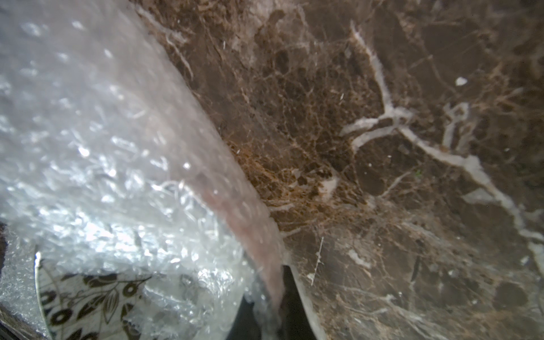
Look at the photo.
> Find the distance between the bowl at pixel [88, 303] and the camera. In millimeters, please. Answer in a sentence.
From where the picture was taken, the bowl at pixel [88, 303] is about 112 mm away.
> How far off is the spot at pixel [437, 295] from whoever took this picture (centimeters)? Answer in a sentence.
In this image, the depth of the spot at pixel [437, 295] is roughly 11.4 cm.
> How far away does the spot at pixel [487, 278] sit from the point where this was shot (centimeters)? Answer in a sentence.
From where the picture was taken, the spot at pixel [487, 278] is about 10.6 cm away.
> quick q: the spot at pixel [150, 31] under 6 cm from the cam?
no
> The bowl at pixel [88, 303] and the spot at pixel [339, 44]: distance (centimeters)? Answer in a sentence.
The 3D distance between the bowl at pixel [88, 303] and the spot at pixel [339, 44] comes to 19.4 cm.
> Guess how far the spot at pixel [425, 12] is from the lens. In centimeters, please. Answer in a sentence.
From where the picture was taken, the spot at pixel [425, 12] is about 8.7 cm away.
